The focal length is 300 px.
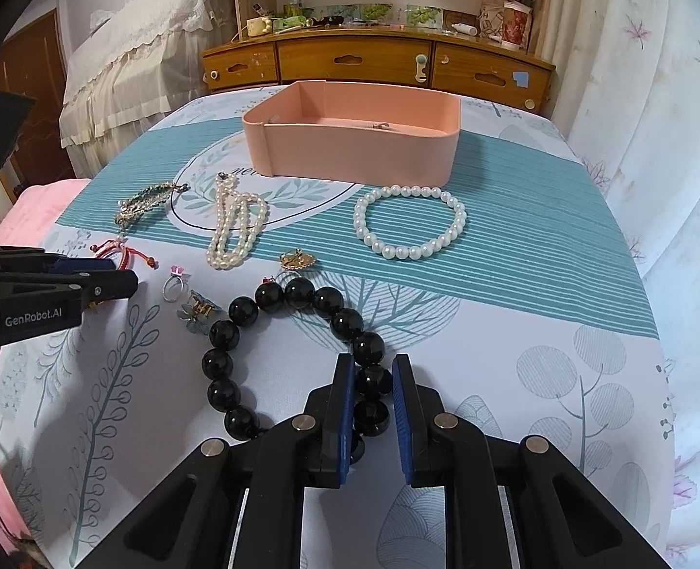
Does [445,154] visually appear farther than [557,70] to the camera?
No

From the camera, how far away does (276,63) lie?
78.0 centimetres

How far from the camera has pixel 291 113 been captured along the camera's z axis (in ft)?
0.93

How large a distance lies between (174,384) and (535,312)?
0.658 ft

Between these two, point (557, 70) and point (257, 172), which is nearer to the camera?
point (257, 172)

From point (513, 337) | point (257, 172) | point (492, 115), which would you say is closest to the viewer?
point (513, 337)

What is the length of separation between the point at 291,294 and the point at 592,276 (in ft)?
0.65

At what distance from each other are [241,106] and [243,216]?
30.7 centimetres

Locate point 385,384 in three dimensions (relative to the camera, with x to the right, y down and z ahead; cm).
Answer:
(1.4, 4.1, 11.6)

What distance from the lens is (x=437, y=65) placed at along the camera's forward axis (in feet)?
2.15

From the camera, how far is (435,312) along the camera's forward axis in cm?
14.8

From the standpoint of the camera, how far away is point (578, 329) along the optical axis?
13.4cm

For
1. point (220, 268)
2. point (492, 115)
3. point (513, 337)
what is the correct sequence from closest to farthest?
point (513, 337) < point (220, 268) < point (492, 115)

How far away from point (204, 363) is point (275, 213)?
0.385 feet

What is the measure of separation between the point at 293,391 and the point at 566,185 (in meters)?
0.30

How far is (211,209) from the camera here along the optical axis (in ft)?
0.70

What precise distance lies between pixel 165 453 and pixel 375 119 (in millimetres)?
340

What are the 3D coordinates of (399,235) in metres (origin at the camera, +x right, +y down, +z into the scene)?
(0.031, -0.031, 0.184)

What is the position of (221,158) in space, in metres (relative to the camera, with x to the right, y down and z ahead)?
(-0.135, -0.129, 0.268)

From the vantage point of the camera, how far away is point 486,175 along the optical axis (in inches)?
8.90

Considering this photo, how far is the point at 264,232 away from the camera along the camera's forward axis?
0.630ft

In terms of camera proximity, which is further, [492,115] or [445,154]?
[492,115]

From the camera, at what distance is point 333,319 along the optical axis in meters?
0.14
